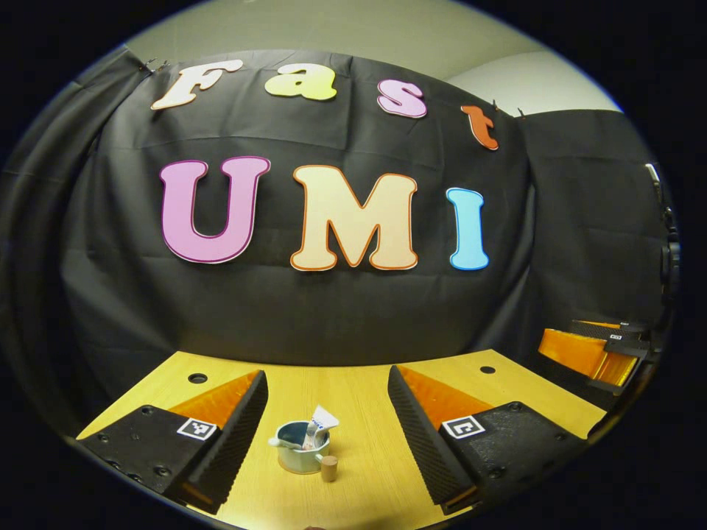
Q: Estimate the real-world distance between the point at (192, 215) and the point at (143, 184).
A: 21.9 centimeters
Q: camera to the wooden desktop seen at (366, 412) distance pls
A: 41.1 centimeters
